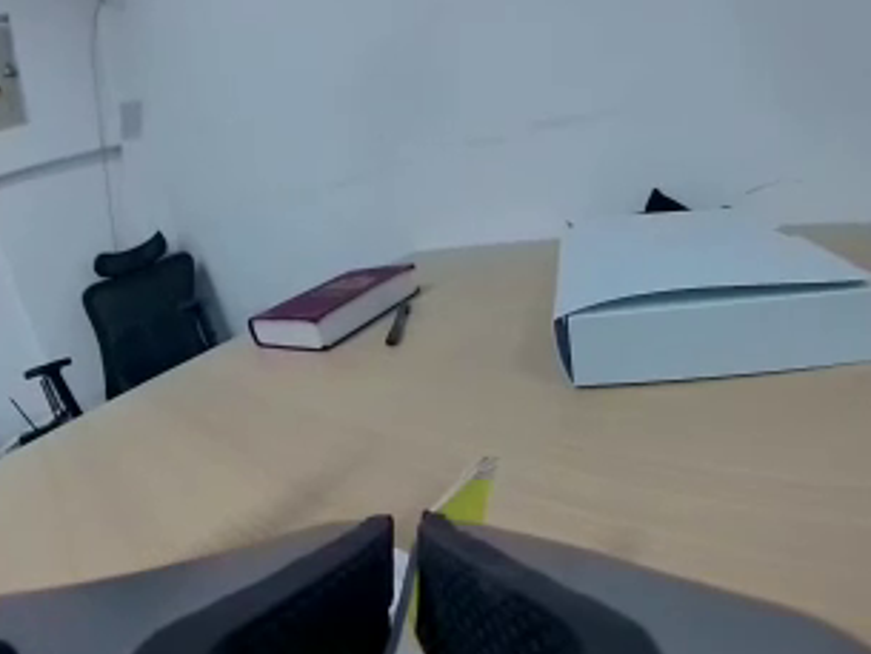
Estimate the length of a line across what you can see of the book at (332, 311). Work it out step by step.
Real size ≈ 24.7 cm
Edge pixels: (262, 345), (414, 273)
Size in pixels = √((414 - 262)² + (345 - 273)²) = 168 px
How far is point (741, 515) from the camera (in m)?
0.164
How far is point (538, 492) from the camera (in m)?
0.224
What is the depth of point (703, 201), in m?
0.612
